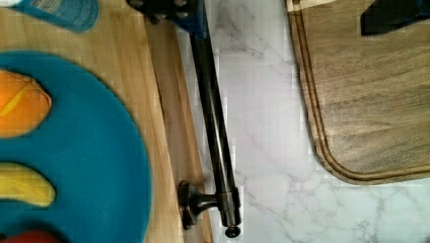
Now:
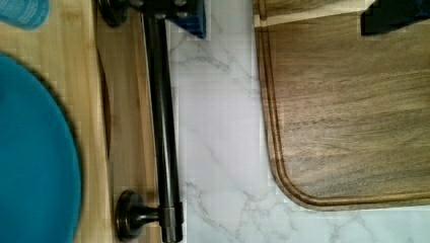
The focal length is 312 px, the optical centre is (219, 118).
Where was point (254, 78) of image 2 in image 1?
[289, 62]
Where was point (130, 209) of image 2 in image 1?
[190, 196]
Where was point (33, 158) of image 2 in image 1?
[98, 157]
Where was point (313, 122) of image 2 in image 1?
[354, 100]
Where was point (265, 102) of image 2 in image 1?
[304, 85]
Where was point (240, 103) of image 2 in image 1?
[278, 88]
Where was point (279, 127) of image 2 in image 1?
[320, 108]
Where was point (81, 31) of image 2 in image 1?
[133, 30]
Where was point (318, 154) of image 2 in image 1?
[361, 131]
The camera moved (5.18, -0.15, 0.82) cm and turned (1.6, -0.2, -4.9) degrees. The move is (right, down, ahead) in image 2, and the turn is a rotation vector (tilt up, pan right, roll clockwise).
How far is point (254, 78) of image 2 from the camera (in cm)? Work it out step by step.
Match in image 1: (289, 62)
Lens distortion: small
With the camera's turn undone = (289, 62) rotated by (-1.6, 0.2, 4.9) degrees = (294, 77)
Disparity in x = 294 − 254 = 40 px
Pixels from centre = 294 − 219 = 75 px
Depth = (focal length × move right − pixels from centre × move ahead) / disparity = (312 × 5.18 − 75 × 0.82) / 40 = (1616.16 − 61.5) / 40 = 1554.66 / 40 = 38.9 cm
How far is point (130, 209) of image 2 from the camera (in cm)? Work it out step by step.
Match in image 1: (190, 196)
Lens distortion: small
With the camera's turn undone = (190, 196) rotated by (-1.6, 0.2, 4.9) degrees = (184, 203)
Disparity in x = 184 − 130 = 54 px
Pixels from centre = 184 − 219 = -35 px
Depth = (focal length × move right − pixels from centre × move ahead) / disparity = (312 × 5.18 − (-35) × 0.82) / 54 = (1616.16 − (-28.7)) / 54 = 1644.86 / 54 = 30.5 cm
